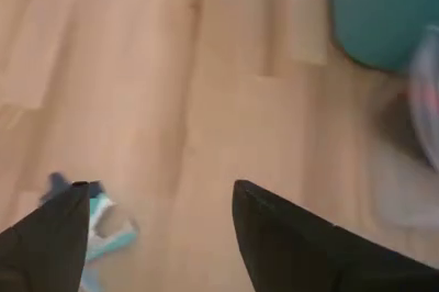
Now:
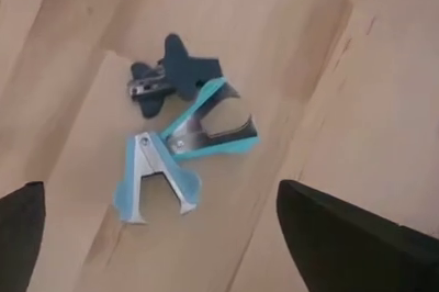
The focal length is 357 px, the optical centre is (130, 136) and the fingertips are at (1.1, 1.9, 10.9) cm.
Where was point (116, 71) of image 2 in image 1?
[29, 203]
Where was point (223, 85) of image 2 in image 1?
[107, 198]
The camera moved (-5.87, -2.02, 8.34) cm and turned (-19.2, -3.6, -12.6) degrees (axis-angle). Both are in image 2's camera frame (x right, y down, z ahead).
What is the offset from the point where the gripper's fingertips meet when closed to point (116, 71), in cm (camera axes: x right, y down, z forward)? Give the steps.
In image 1: (29, 203)
Lens distortion: small
Without the rotation = (29, 203) rotated by (19.2, 3.6, 12.6) degrees = (54, 62)
Parallax in x = 54 - 116 = -62 px
Pixels from centre = 54 - 130 = -76 px
Depth = (focal length × move right - pixels from centre × move ahead) / parallax = (357 × (-5.87) - (-76) × 8.34) / (-62) = (-2095.59 - (-633.84)) / (-62) = -1461.75 / (-62) = 23.6 cm
Right of the camera = (x - centre x) × depth / focal length = (116 - 130) × 23.6 / 357 = -0.9 cm
Down from the camera = (y - centre y) × depth / focal length = (71 - 136) × 23.6 / 357 = -4.3 cm
Offset = (right, down, depth) - fingertips = (-0.9, -4.3, 23.6) - (1.1, 1.9, 10.9) = (-2.0, -6.2, 12.7) cm
Between the fingers? no
